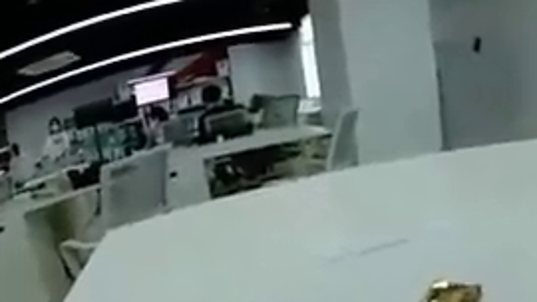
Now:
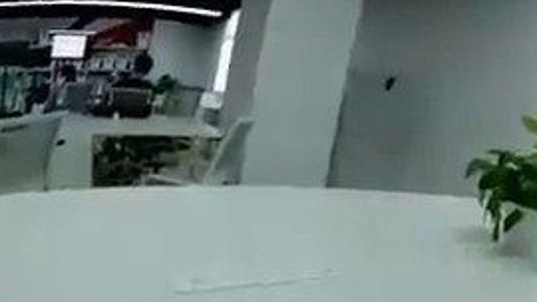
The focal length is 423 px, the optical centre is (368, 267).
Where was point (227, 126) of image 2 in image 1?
[333, 121]
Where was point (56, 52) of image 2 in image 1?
[141, 100]
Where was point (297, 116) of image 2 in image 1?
[397, 97]
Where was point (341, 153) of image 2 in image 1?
[450, 122]
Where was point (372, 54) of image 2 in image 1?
[450, 20]
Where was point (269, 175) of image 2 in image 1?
[386, 156]
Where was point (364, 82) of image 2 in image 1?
[452, 49]
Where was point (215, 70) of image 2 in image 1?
[303, 76]
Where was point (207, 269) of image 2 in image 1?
[354, 236]
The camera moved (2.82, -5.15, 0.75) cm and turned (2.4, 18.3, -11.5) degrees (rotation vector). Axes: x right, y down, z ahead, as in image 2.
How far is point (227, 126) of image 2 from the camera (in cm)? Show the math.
Match in image 1: (333, 121)
Lens distortion: too large to triangulate
Depth ≈ 306.6 cm
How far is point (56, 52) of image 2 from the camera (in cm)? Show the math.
Match in image 1: (141, 100)
Lens distortion: too large to triangulate
Depth ≈ 349.1 cm
